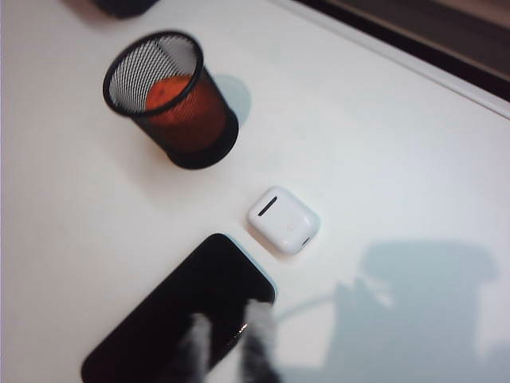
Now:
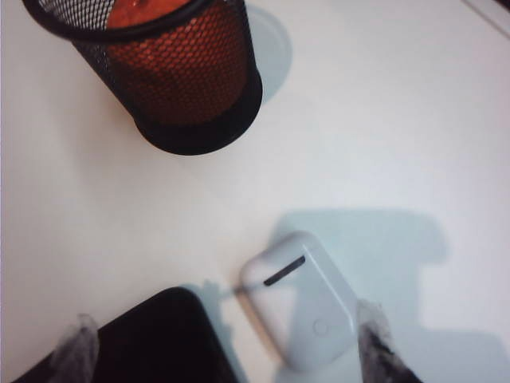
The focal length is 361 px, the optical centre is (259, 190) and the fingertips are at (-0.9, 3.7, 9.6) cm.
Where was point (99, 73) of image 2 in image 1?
[146, 133]
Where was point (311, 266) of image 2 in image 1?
[280, 200]
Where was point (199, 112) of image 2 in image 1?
[203, 141]
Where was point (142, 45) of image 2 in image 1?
[167, 113]
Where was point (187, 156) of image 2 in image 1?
[202, 168]
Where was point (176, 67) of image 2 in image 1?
[186, 119]
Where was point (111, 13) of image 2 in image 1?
[146, 102]
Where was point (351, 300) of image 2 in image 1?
[304, 209]
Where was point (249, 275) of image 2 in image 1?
[250, 215]
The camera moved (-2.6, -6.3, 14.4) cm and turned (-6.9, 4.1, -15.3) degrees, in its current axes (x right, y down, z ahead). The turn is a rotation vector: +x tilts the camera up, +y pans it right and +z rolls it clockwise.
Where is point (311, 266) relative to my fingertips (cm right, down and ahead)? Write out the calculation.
Match in image 1: (280, 200)
Lens distortion: small
Without the rotation = (280, 200) rotated by (6.9, -4.1, 15.3) degrees = (257, 159)
Shift in y = 159 - 266 = -107 px
Pixels from centre = 159 - 190 = -31 px
Depth = (focal length * move down - pixels from centre * move ahead) / shift = (361 * (-6.3) - (-31) * 14.4) / (-107) = (-2274.3 - (-446.4)) / (-107) = -1827.9 / (-107) = 17.1 cm
Right of the camera = (x - centre x) * depth / focal length = (311 - 259) * 17.1 / 361 = 2.5 cm
Down from the camera = (y - centre y) * depth / focal length = (266 - 190) * 17.1 / 361 = 3.6 cm
Offset = (right, down, depth) - fingertips = (2.5, 3.6, 17.1) - (-0.9, 3.7, 9.6) = (3.4, -0.1, 7.5) cm
Would closing now pinch that exact spot? no
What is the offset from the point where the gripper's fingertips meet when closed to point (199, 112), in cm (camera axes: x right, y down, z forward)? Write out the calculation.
Match in image 1: (203, 141)
Lens distortion: small
Without the rotation = (203, 141) rotated by (6.9, -4.1, 15.3) degrees = (196, 78)
Shift in y = 78 - 112 = -34 px
Pixels from centre = 78 - 190 = -112 px
Depth = (focal length * move down - pixels from centre * move ahead) / shift = (361 * (-6.3) - (-112) * 14.4) / (-34) = (-2274.3 - (-1612.8)) / (-34) = -661.5 / (-34) = 19.5 cm
Right of the camera = (x - centre x) * depth / focal length = (199 - 259) * 19.5 / 361 = -3.2 cm
Down from the camera = (y - centre y) * depth / focal length = (112 - 190) * 19.5 / 361 = -4.2 cm
Offset = (right, down, depth) - fingertips = (-3.2, -4.2, 19.5) - (-0.9, 3.7, 9.6) = (-2.3, -7.9, 9.9) cm
Would closing now pinch that exact spot? no
